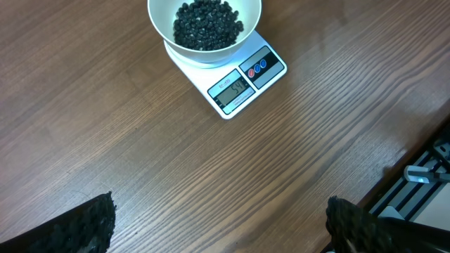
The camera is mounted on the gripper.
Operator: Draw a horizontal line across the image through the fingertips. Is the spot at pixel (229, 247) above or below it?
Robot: Below
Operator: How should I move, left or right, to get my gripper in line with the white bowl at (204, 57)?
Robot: Left
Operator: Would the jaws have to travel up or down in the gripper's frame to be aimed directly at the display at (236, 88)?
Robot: Down
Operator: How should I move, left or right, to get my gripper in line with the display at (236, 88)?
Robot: Right
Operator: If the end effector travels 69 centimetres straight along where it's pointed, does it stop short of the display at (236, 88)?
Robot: No
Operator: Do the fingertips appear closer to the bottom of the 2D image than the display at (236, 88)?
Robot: Yes
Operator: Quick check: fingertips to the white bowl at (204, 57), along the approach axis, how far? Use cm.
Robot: 28 centimetres
